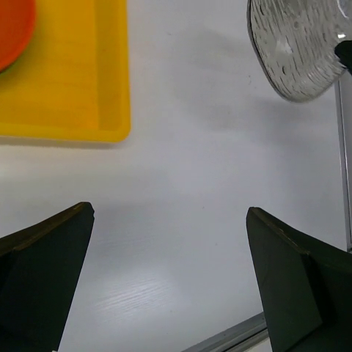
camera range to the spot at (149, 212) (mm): 377
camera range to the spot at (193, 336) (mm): 406
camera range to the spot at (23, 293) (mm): 87
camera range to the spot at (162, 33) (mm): 404
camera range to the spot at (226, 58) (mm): 472
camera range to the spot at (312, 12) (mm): 294
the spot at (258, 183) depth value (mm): 500
